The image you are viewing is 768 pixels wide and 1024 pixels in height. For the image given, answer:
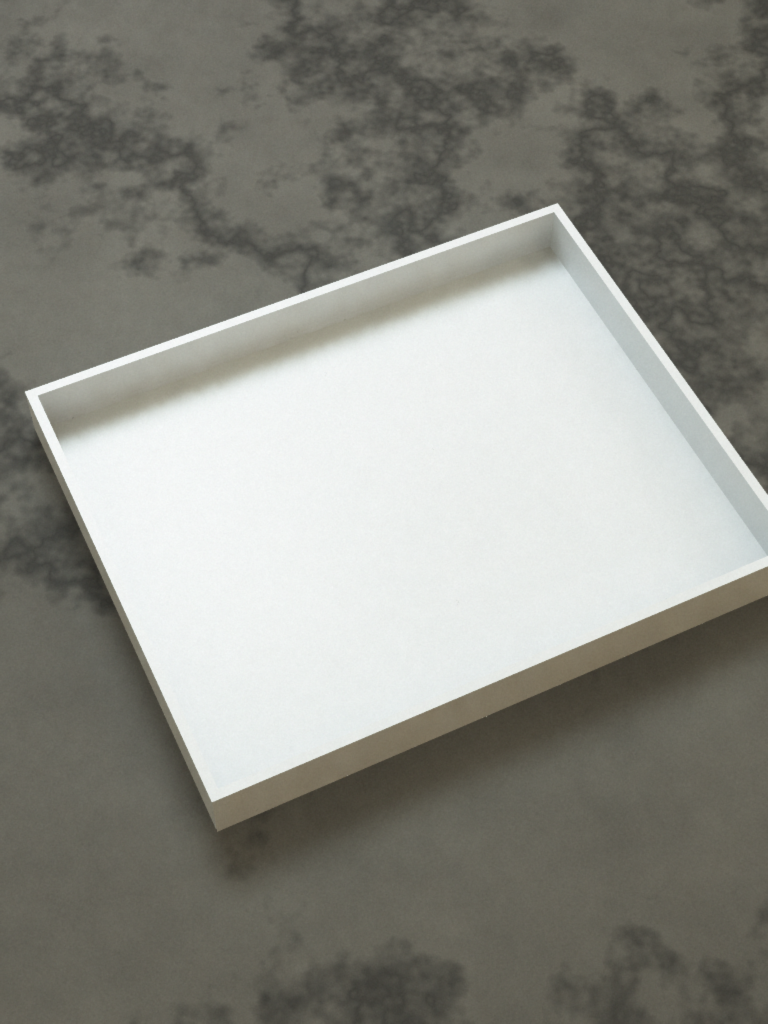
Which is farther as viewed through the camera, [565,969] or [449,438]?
[449,438]

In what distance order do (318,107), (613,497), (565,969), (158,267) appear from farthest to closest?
(318,107)
(158,267)
(613,497)
(565,969)

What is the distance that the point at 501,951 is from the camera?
0.556 metres

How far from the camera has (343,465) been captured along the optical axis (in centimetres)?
65.6

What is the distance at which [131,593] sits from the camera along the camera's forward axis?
625 millimetres

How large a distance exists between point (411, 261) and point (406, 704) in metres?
0.184

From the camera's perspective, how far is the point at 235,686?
0.604m

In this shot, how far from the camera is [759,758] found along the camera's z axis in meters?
0.594

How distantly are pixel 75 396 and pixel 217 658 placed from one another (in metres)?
0.120

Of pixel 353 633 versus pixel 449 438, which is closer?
pixel 353 633

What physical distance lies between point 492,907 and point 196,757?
0.349 ft

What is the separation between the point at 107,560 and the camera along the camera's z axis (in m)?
0.609

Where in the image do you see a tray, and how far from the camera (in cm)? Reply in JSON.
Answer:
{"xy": [399, 506], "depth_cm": 64.6}

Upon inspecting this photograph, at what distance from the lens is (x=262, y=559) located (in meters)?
0.633

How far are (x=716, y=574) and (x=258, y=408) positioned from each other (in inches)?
7.18

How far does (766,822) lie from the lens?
1.905 feet

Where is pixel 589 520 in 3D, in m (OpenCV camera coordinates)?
(0.075, 0.003, 0.643)

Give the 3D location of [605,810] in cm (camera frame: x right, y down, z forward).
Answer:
(7.3, 9.9, 58.3)
